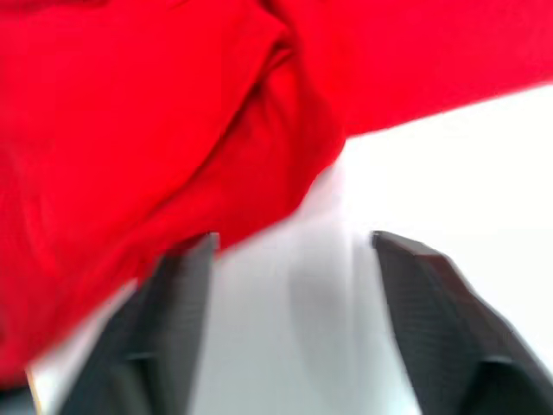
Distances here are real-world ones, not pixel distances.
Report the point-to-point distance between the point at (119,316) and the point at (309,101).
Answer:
94 millimeters
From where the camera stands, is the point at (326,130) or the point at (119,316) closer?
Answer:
the point at (119,316)
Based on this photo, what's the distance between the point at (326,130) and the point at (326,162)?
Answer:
12 millimeters
